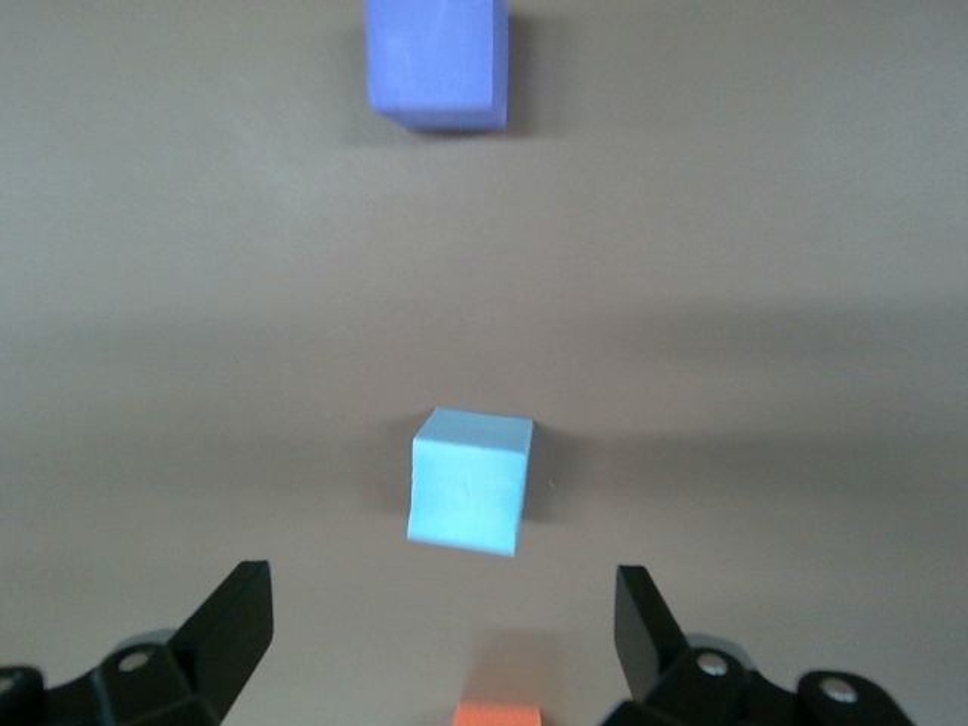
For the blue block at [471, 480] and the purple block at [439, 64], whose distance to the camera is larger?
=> the blue block
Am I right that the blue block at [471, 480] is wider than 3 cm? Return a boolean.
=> true
